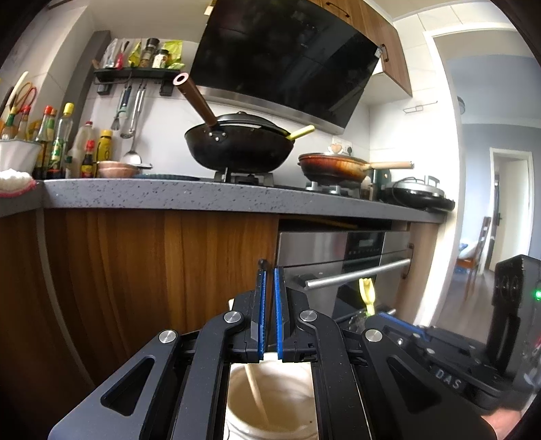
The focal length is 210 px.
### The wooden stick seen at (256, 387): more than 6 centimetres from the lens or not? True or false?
true

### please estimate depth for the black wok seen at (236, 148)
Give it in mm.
527 millimetres

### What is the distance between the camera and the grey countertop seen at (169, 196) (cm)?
29 centimetres

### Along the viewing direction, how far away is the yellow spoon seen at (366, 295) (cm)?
17 centimetres

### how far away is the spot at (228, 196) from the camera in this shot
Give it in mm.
329 millimetres

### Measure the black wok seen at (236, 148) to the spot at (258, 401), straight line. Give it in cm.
53 centimetres

